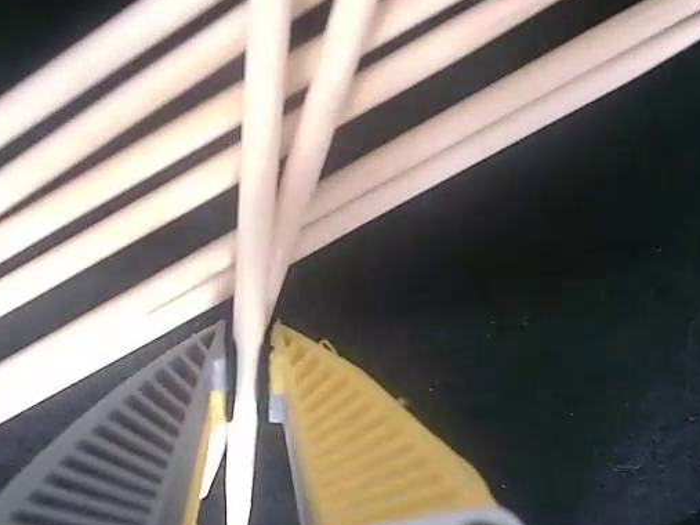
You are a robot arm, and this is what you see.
Assess if the spot at pixel (160, 49) is at a larger distance from the camera than the spot at pixel (4, 404).
Nope.
What's the z-distance of the spot at pixel (158, 341) from the camera? Round it.
Approx. 14 centimetres.
20 centimetres — is the spot at pixel (152, 104) closer than that to the camera?
Yep.
The spot at pixel (4, 404) to the spot at pixel (318, 368), how far? Round it.
Approx. 8 centimetres.
Please estimate how far the spot at pixel (449, 198) lies from the spot at pixel (158, 341). Round it.
Approx. 7 centimetres.
Is the separation between the spot at pixel (318, 368) and the camera under 30 centimetres?
Yep.
